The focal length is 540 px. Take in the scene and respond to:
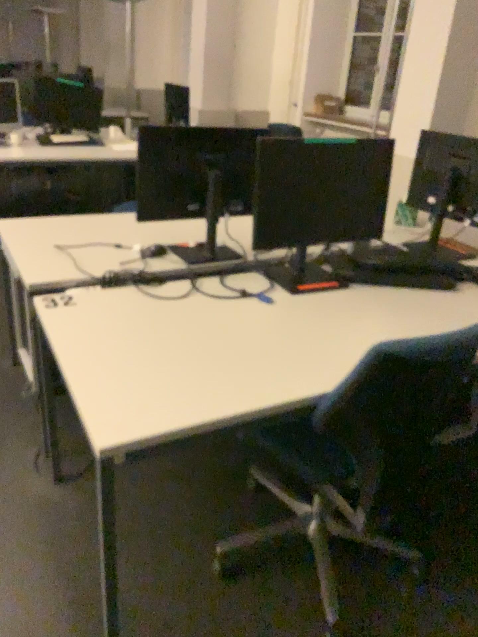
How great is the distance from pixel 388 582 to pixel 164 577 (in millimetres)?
697

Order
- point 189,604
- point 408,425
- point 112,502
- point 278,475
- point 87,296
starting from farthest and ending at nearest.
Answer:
1. point 278,475
2. point 112,502
3. point 87,296
4. point 189,604
5. point 408,425

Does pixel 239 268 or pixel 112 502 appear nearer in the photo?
pixel 112 502

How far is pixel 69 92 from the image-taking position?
4.36 m

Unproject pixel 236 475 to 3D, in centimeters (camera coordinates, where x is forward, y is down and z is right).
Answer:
(209, 64, -1)

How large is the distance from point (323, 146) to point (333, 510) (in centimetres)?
121

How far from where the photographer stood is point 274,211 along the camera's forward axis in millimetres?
1804

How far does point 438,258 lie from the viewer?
219cm

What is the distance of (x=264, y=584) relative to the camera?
1.65m

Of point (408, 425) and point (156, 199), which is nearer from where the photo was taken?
point (408, 425)

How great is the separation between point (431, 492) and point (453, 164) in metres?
1.38

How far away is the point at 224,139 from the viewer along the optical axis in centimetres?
208

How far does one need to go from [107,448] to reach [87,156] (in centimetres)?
358

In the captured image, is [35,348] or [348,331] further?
[35,348]

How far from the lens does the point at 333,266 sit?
2127 mm

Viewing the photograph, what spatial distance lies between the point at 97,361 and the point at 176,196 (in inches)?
34.9

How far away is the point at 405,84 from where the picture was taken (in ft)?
11.3

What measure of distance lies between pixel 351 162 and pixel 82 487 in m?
1.50

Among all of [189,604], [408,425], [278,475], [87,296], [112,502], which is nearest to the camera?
[408,425]

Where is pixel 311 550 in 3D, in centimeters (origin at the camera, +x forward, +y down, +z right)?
(176, 78, 24)

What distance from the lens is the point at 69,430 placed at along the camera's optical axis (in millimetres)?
1938

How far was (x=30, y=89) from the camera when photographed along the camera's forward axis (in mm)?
4230

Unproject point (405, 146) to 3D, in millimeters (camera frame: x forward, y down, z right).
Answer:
(3551, -1086, 1106)
